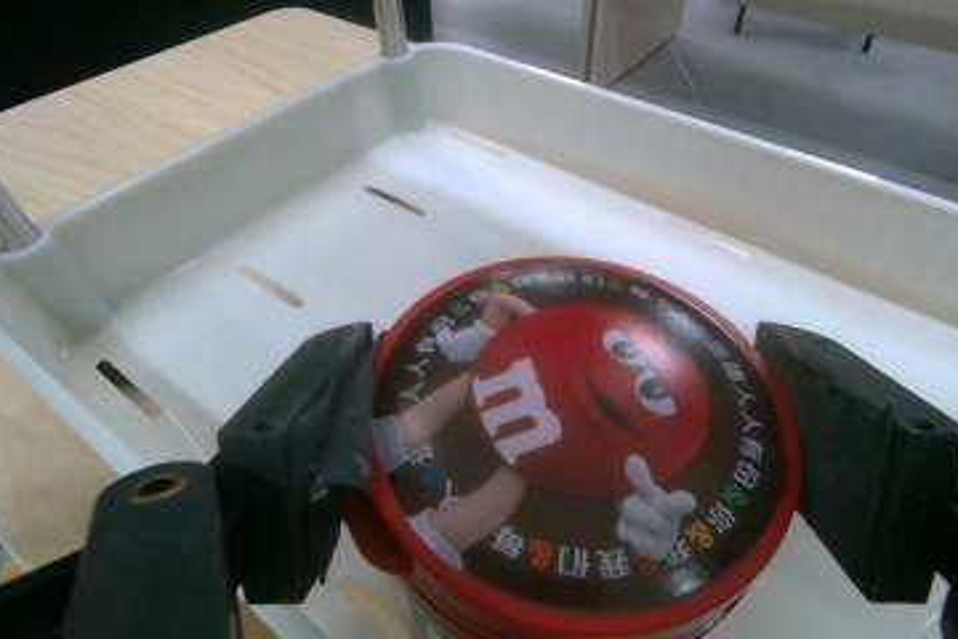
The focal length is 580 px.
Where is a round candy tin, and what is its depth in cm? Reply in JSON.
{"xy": [586, 472], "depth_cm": 7.5}
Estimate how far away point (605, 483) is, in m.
0.074
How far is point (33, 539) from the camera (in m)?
0.187
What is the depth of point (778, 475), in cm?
7.8
